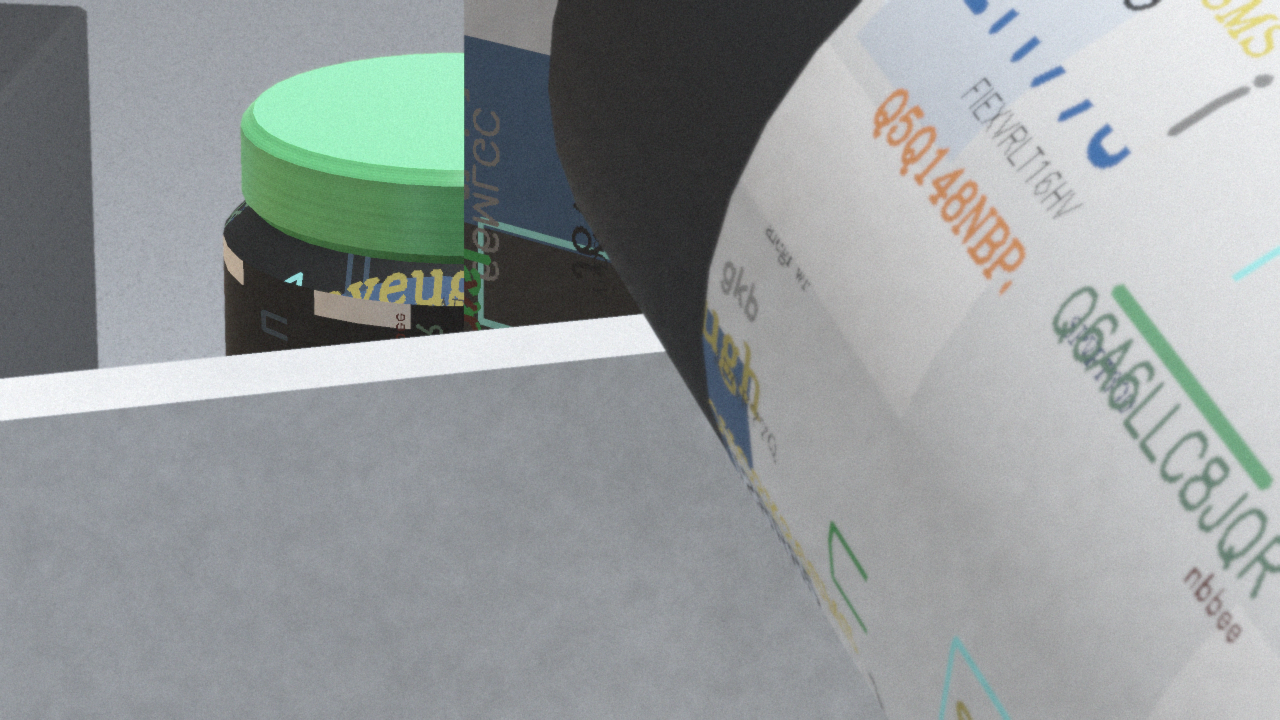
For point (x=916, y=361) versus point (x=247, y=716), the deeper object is point (x=247, y=716).
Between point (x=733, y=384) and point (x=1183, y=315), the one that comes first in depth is point (x=1183, y=315).
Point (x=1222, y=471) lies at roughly 28 centimetres from the camera.
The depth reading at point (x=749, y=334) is 33 centimetres.
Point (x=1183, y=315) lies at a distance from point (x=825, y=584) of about 5 centimetres.
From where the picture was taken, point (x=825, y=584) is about 32 centimetres away.
